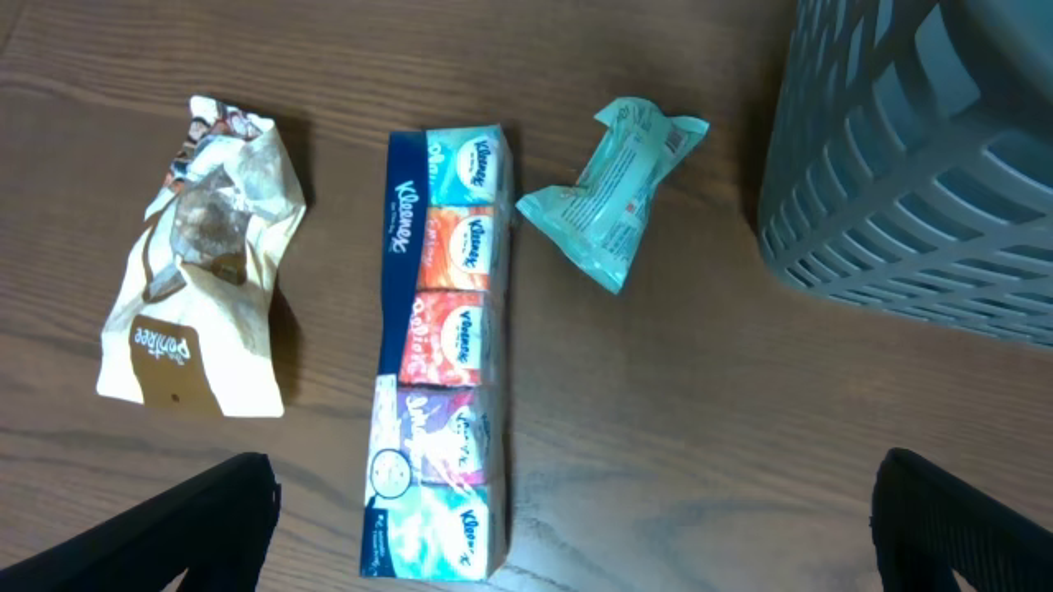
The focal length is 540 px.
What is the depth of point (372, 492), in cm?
29.9
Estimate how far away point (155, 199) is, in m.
0.398
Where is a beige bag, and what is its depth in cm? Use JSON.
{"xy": [185, 331], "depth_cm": 33.5}
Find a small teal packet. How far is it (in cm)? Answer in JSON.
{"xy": [589, 214], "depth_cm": 33.5}
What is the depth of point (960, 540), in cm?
7.2
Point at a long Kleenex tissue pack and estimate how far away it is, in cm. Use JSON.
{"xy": [433, 523], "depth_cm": 29.1}
